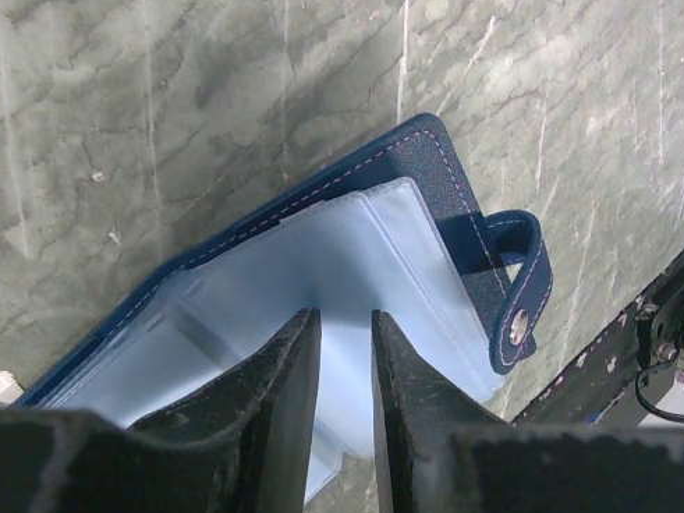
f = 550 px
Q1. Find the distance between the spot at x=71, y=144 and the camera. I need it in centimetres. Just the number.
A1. 12.1

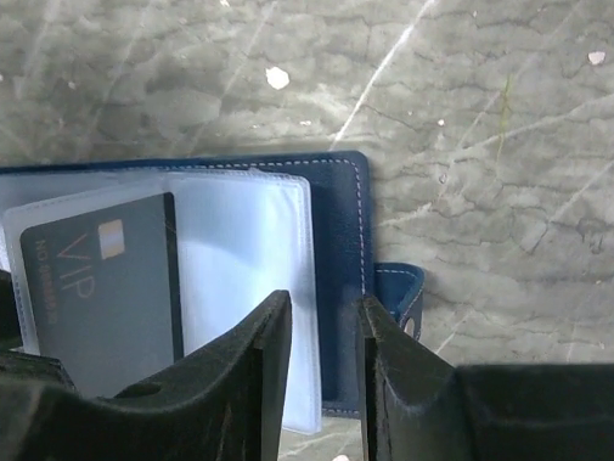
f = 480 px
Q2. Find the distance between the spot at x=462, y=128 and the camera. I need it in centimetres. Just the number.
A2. 15.1

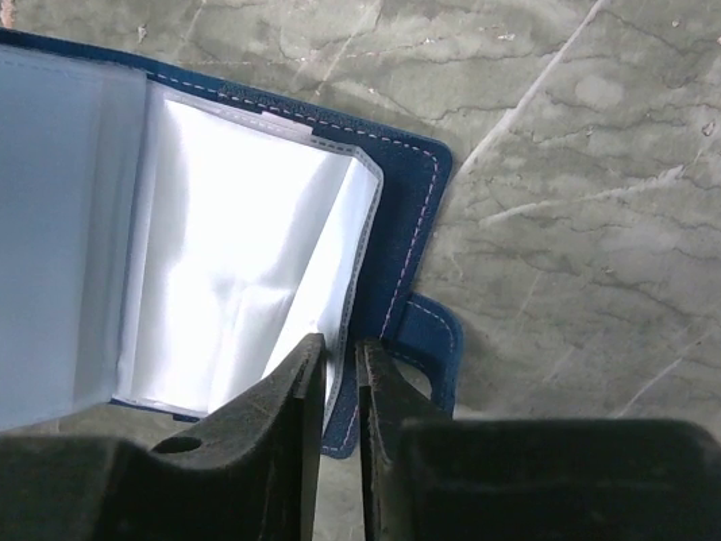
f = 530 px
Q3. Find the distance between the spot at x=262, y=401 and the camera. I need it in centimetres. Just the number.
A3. 9.5

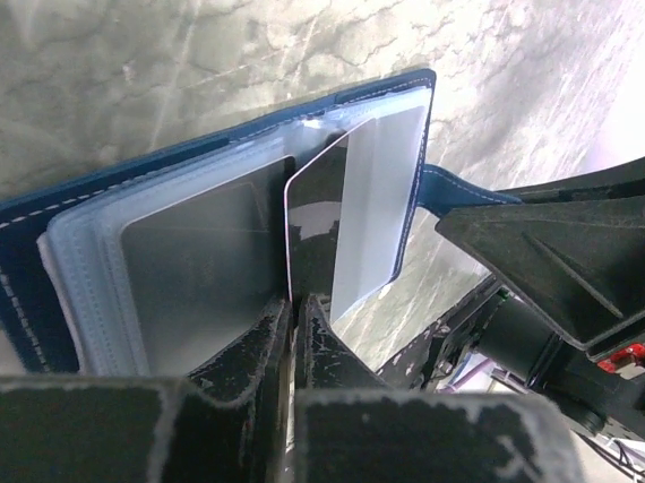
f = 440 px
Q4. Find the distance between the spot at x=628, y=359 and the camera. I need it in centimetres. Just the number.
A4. 17.2

